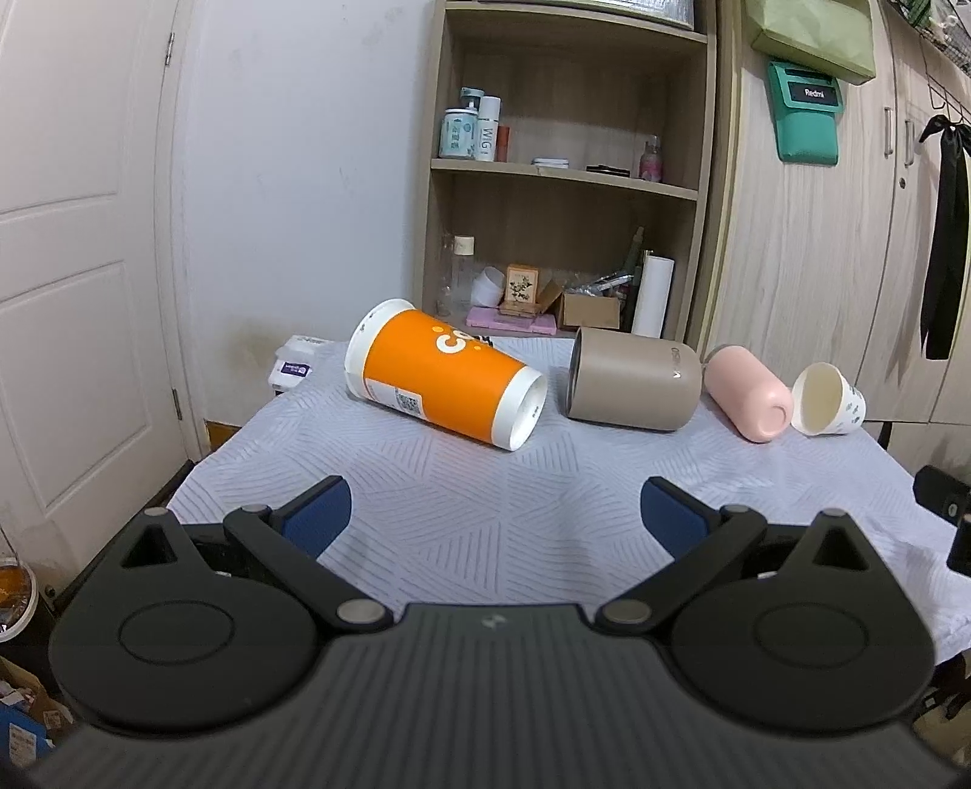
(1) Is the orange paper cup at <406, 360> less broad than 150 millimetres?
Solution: Yes
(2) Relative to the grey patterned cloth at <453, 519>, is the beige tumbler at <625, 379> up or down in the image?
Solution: Up
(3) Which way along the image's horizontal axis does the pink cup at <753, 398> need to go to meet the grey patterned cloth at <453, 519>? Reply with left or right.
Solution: Left
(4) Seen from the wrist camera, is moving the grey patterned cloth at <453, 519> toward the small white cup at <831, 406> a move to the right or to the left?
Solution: Right
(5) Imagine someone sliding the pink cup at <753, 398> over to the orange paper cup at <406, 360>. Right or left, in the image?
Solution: Left
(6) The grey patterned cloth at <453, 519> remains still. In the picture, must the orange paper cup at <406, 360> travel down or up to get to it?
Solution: Down
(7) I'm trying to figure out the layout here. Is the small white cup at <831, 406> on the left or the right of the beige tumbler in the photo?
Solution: Right
